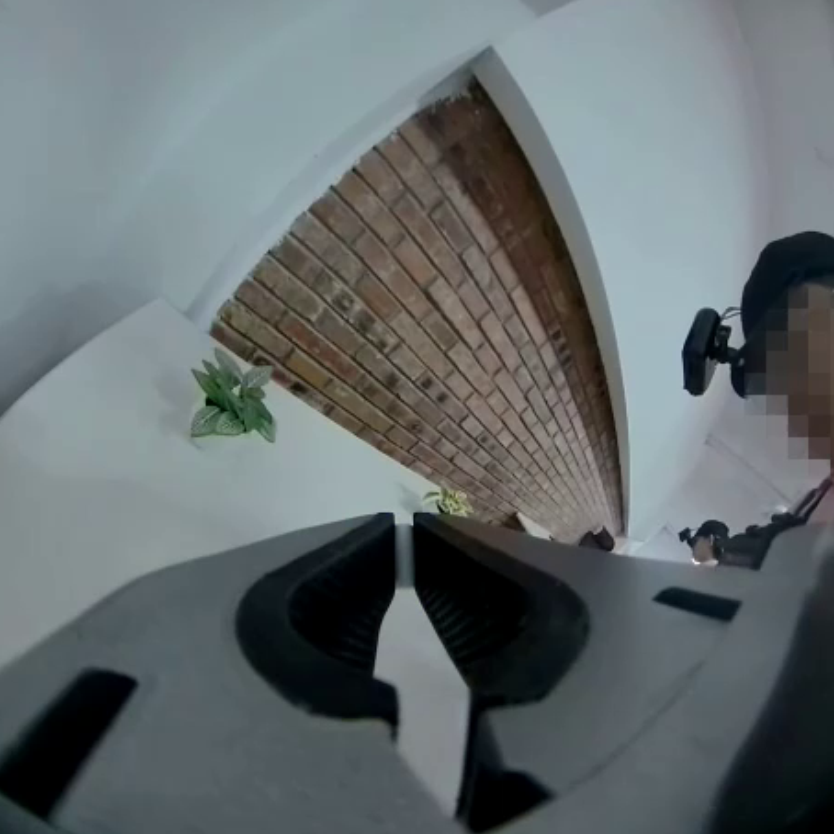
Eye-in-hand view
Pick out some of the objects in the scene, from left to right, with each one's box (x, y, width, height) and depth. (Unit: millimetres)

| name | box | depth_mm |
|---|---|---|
| green potted plant | [189, 349, 87, 94] | 204 |
| green potted plant | [423, 487, 49, 29] | 460 |

